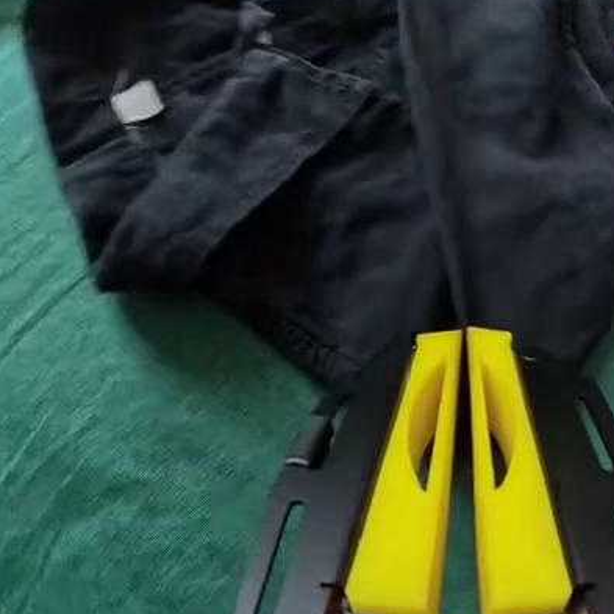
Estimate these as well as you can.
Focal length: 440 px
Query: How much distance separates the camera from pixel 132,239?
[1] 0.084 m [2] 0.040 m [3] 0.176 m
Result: [3]
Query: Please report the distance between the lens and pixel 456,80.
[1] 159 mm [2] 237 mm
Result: [2]
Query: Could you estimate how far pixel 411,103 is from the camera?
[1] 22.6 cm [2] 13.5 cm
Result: [1]
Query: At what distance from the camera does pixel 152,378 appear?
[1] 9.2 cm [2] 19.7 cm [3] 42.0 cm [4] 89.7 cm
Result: [2]
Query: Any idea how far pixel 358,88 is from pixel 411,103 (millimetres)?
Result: 30 mm
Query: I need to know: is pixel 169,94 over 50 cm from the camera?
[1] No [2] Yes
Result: [1]
